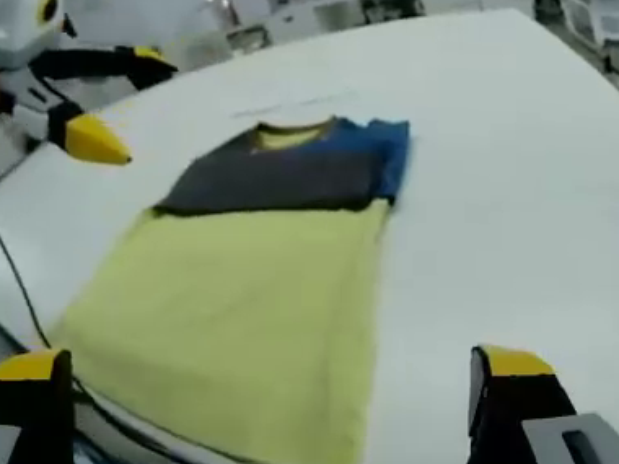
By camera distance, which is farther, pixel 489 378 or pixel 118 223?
pixel 118 223

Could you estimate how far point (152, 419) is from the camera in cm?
22.7

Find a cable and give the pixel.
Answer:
(12, 267)

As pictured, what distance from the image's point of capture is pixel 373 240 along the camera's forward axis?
301 mm

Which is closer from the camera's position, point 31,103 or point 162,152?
point 31,103

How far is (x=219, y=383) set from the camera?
0.795 feet

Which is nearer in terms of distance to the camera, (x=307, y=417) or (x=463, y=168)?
(x=307, y=417)

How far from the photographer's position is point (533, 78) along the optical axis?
44.1cm

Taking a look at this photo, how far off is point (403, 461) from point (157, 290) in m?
0.289

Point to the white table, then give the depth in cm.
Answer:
(536, 218), 26.3 cm

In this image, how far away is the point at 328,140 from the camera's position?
1.498 ft

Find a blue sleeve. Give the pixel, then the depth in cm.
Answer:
[381, 153], 38.3 cm

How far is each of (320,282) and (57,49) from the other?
12.42 inches

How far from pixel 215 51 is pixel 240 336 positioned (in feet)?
11.054

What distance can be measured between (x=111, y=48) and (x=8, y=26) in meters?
0.118

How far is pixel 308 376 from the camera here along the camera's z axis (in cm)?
22.9

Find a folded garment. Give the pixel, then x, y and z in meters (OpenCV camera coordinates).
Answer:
(259, 284), at (-0.044, 0.048, 0.310)

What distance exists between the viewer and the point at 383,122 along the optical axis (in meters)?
0.428

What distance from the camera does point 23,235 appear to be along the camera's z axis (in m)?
0.609

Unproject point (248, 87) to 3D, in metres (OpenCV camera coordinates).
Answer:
(-0.151, -0.369, 0.817)

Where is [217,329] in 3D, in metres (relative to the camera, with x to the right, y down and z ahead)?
(-0.078, 0.086, 0.284)
